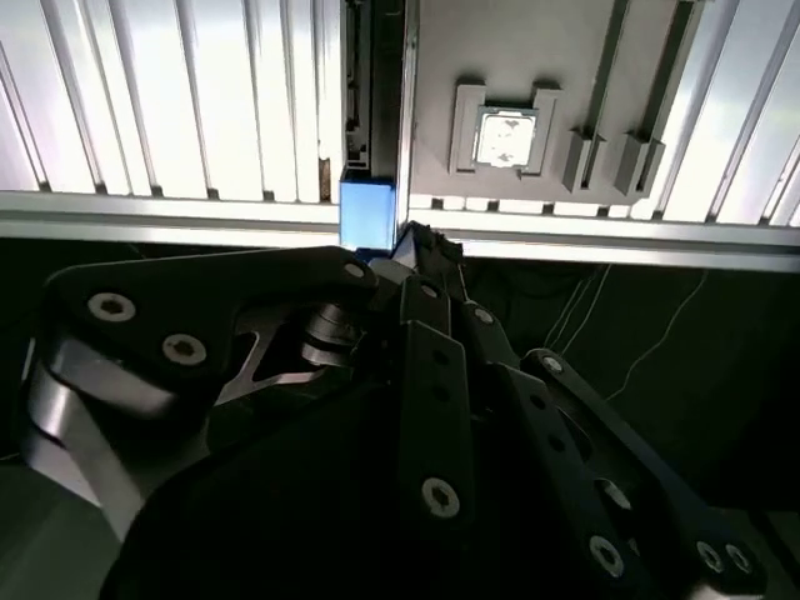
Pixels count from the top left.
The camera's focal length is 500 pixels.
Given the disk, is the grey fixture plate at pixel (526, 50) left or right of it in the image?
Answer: Right
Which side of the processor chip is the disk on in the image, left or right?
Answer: Left
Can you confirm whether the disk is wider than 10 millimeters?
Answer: Yes
